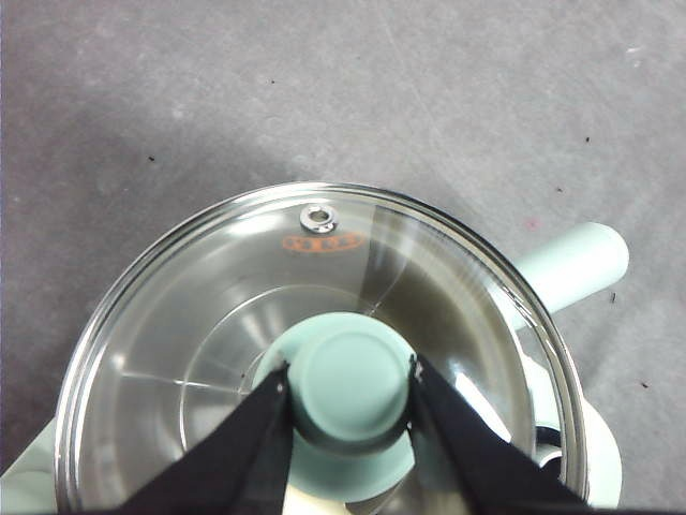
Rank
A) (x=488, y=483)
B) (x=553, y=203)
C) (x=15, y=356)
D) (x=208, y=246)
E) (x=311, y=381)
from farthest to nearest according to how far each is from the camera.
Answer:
(x=553, y=203), (x=15, y=356), (x=208, y=246), (x=311, y=381), (x=488, y=483)

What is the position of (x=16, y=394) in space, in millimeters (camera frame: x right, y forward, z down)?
(-195, 284, 79)

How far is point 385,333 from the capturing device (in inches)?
4.51

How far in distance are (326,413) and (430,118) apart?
1.006 ft

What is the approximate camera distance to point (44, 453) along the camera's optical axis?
22.2 cm

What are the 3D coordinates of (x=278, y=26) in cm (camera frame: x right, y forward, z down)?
(-5.6, 37.3, -17.7)

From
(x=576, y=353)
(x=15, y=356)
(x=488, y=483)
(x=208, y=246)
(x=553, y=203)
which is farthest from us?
(x=553, y=203)

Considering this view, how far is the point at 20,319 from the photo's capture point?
0.967 ft

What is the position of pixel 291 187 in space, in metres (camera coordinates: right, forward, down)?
(-0.021, 0.171, -0.025)

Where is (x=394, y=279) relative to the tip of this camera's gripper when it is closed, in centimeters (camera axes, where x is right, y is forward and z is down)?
(1.5, 5.9, -2.2)

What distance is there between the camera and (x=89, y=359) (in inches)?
5.80

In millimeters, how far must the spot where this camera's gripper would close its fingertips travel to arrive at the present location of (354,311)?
63

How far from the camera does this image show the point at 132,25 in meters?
0.357

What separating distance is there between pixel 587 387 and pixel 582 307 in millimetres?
55

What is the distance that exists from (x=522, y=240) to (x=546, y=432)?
20.8 centimetres

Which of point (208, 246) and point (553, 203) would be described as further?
point (553, 203)

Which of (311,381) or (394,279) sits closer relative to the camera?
(311,381)

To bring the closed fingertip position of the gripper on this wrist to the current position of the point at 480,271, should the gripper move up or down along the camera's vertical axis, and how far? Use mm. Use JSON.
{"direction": "up", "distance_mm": 25}

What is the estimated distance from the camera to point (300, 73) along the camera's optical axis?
0.365m

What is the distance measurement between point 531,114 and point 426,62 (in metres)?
0.091

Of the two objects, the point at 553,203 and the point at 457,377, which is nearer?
the point at 457,377

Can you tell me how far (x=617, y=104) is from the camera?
0.396m

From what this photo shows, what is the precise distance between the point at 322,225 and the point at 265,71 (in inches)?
9.08

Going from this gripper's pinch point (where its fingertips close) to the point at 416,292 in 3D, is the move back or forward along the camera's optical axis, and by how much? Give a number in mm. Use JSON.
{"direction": "forward", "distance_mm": 58}

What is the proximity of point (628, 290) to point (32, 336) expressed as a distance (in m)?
0.396

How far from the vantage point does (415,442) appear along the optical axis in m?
0.112

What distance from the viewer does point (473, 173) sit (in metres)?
0.362
